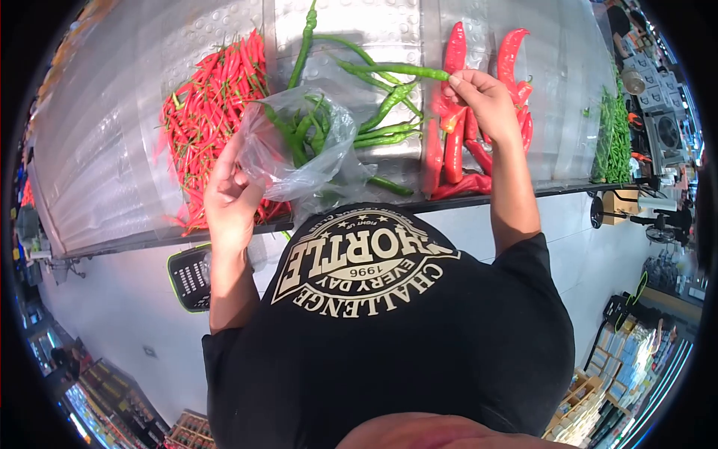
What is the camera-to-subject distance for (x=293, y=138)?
0.386 meters

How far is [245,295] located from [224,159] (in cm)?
21.1

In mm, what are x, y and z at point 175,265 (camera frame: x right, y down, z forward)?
(-1094, 253, 1011)

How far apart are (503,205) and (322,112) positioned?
352 millimetres

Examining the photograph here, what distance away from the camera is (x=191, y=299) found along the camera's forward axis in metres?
1.059

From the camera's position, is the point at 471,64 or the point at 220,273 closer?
the point at 220,273

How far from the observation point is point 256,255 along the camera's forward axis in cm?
138.5

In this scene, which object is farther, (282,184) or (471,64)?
(471,64)

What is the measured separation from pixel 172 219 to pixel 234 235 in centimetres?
46.3

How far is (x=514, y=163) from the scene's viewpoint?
0.915ft

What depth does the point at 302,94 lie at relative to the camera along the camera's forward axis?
34.5cm

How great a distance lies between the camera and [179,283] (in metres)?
1.028

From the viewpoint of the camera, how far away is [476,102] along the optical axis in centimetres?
26.0

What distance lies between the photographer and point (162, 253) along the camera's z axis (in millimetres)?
1283

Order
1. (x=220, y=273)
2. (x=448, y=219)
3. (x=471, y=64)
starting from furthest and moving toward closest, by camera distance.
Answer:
(x=448, y=219), (x=471, y=64), (x=220, y=273)

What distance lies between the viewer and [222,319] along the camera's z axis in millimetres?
301

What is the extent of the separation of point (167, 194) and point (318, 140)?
1.494 ft

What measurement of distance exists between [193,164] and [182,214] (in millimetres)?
189

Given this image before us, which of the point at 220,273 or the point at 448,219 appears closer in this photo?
the point at 220,273

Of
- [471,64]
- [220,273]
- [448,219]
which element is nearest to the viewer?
[220,273]

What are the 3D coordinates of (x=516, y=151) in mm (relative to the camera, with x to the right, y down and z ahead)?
(226, -103, 269)

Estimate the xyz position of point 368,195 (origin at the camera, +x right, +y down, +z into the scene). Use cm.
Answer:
(1.6, -6.2, 53.3)

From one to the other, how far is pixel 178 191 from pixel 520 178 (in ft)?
2.384
